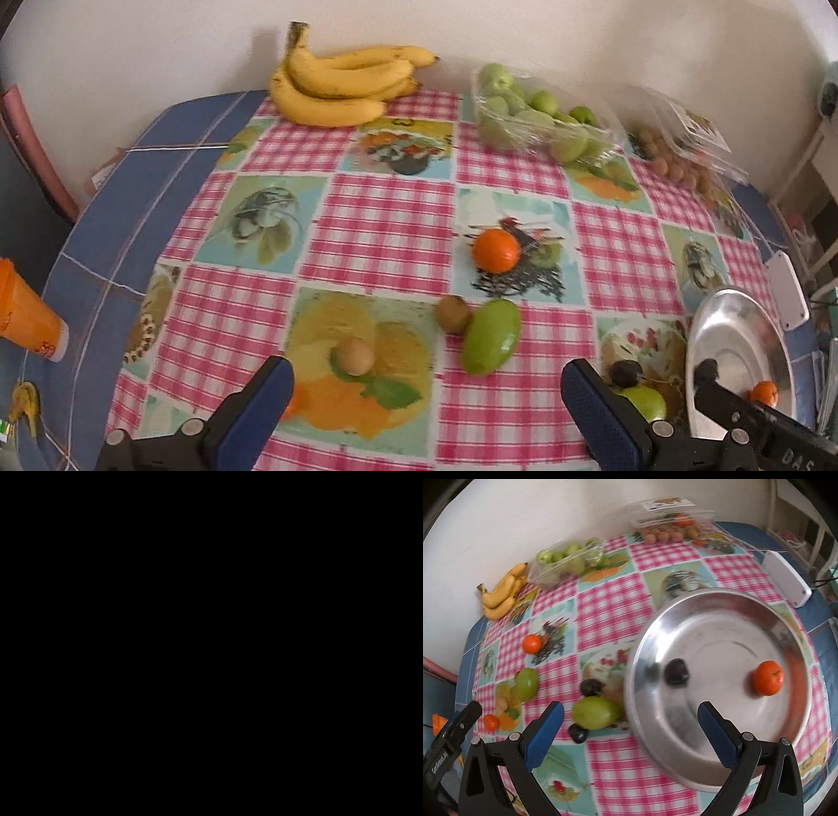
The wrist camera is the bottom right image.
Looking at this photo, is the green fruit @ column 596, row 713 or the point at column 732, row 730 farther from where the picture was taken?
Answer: green fruit @ column 596, row 713
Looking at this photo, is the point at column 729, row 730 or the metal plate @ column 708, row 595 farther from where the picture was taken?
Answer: metal plate @ column 708, row 595
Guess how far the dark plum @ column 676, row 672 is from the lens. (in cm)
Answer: 15.9
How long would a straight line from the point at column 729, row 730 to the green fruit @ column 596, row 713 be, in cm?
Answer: 12.6
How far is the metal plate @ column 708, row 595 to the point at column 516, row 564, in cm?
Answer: 49.2
